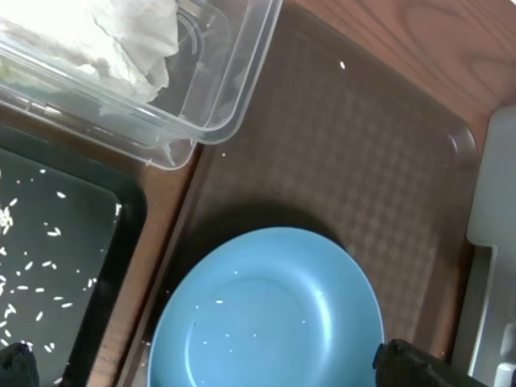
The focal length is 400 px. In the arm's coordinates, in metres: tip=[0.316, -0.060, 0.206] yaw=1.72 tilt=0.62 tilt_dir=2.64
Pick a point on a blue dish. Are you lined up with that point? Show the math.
Blue dish: pixel (270, 333)
Going straight down, the gripper lands at: (87, 274)
Offset right in the picture ≈ 0.150 m
Offset up in the picture ≈ -0.055 m
Picture right, in the arm's axes = (cos(yaw), sin(yaw)) = (cos(1.72), sin(1.72)) = (-0.149, 0.989)
Picture up, in the arm's axes = (-sin(yaw), cos(yaw)) = (-0.989, -0.149)
Move = offset right × picture right + offset up × picture up = 0.150 × (-0.149, 0.989) + (-0.055) × (-0.989, -0.149) = (0.032, 0.157) m
New position = tip + move = (0.316, -0.060) + (0.032, 0.157) = (0.348, 0.097) m
Length of the move = √(0.032² + 0.157²) = 0.160 m
Lined up (within 0.02 m)? 0.160 ≥ 0.02, so no
